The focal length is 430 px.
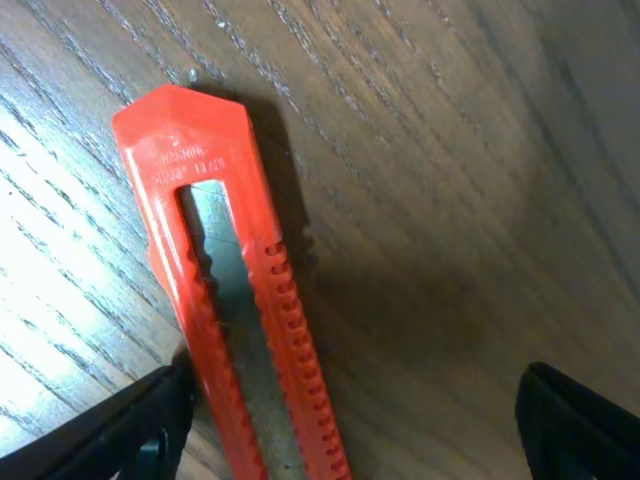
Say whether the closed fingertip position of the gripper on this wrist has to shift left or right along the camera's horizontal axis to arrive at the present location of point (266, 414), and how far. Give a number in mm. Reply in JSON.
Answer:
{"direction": "left", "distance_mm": 19}

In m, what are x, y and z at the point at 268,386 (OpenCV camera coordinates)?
(-0.012, 0.034, 0.101)

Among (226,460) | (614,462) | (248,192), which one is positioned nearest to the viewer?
(614,462)

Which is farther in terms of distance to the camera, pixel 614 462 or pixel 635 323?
pixel 635 323

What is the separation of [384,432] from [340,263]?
0.05 meters

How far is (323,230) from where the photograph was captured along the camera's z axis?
0.09 metres

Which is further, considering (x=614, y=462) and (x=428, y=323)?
(x=428, y=323)

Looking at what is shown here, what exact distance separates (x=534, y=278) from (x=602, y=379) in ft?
0.12

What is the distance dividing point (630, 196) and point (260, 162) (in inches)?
3.40

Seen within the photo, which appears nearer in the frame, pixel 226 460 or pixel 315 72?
pixel 315 72

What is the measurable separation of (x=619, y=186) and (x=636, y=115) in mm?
16

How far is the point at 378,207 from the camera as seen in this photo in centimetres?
9.3

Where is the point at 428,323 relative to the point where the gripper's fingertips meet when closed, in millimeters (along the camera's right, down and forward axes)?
(20, -15, 6)

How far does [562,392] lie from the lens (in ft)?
0.24

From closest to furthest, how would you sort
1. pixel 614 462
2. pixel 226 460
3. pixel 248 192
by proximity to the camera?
pixel 614 462 < pixel 248 192 < pixel 226 460

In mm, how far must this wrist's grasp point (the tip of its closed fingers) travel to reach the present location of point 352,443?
21

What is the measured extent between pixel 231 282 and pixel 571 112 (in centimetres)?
8.3

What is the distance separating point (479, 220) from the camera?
9.6 centimetres

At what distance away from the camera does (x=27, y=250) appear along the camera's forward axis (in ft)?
0.29

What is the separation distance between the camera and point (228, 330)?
0.317 ft

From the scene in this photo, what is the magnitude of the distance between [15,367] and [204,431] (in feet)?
0.14

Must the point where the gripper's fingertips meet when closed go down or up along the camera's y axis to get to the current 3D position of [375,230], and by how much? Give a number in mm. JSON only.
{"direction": "up", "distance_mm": 37}

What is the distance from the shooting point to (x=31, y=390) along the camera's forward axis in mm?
97

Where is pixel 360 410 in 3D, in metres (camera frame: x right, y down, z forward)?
(0.010, 0.042, 0.106)

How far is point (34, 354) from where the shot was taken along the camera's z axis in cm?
9.5

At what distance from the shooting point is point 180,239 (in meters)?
0.09

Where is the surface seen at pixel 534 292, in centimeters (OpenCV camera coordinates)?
(5.2, 1.3, 10.2)
